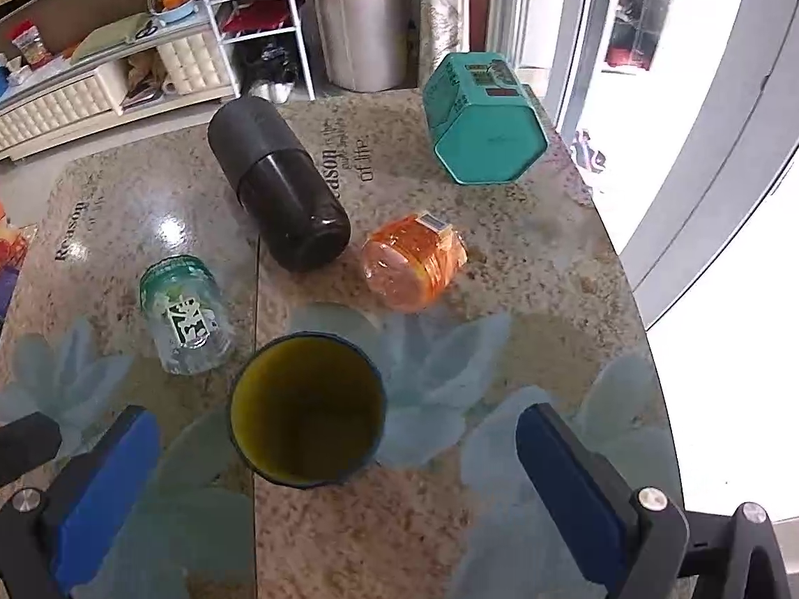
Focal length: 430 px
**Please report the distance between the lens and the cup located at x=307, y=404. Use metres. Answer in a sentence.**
Measured from the camera, the cup located at x=307, y=404 is 0.285 metres away.

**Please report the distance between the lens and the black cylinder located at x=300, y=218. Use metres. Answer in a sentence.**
Measured from the camera, the black cylinder located at x=300, y=218 is 0.318 metres away.

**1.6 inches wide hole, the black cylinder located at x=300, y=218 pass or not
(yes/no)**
No.

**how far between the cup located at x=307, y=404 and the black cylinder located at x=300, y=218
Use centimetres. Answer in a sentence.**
The black cylinder located at x=300, y=218 lies at a distance from the cup located at x=307, y=404 of about 13.5 centimetres.

